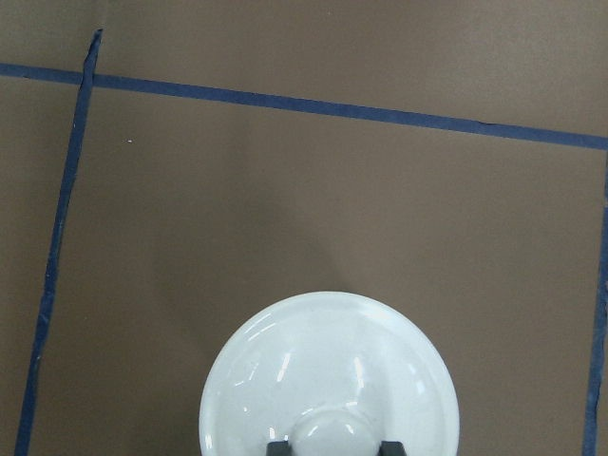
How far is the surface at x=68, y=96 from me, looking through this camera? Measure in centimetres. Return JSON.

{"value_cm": 33.5}

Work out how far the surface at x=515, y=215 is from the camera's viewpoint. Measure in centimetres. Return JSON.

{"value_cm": 32.4}

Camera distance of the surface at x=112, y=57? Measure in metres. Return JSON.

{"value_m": 0.337}

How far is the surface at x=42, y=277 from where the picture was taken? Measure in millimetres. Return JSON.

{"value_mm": 327}

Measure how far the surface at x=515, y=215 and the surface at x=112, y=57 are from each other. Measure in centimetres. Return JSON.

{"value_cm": 32.5}

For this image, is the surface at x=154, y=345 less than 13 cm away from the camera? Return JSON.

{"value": false}

